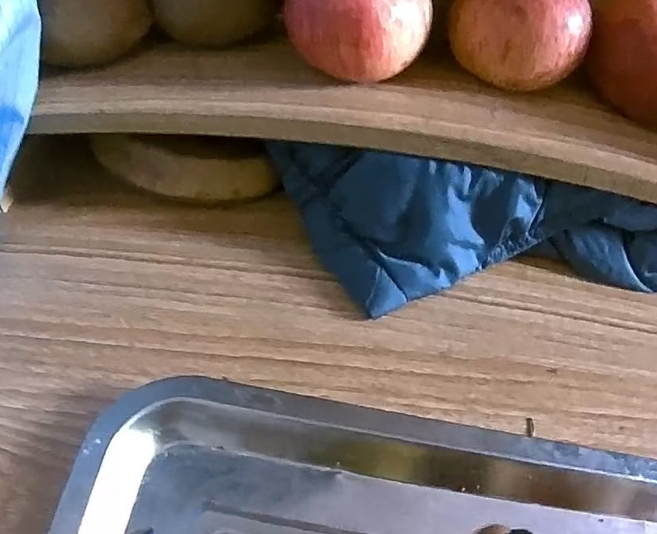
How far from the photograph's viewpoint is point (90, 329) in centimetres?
25.1

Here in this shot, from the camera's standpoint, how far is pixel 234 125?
25.1 cm

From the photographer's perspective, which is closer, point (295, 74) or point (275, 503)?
point (275, 503)

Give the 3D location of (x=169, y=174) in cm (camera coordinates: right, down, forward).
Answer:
(-7.9, -4.8, 28.8)

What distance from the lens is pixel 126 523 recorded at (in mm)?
191

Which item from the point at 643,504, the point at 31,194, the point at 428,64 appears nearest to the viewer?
the point at 643,504

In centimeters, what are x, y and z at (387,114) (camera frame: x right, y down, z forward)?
(2.5, -6.6, 24.9)

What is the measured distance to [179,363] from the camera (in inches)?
9.50

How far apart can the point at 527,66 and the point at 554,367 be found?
135 millimetres

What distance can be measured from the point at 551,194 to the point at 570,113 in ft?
0.139

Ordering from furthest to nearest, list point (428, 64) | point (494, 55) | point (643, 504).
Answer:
1. point (428, 64)
2. point (494, 55)
3. point (643, 504)

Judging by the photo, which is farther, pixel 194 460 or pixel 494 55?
pixel 494 55

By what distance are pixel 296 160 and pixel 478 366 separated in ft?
0.409

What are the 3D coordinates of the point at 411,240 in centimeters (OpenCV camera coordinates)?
(3.6, -1.2, 26.0)

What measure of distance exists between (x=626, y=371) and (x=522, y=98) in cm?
13.6

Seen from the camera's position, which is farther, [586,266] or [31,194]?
[31,194]

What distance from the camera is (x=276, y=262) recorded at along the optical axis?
10.96 inches

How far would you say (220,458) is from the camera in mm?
210

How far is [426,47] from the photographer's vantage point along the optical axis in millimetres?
278

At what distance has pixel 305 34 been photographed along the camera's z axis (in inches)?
9.24

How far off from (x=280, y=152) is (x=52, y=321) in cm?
13.2

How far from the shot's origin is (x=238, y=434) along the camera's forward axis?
21.2cm

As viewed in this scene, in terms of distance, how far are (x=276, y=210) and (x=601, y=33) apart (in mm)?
185
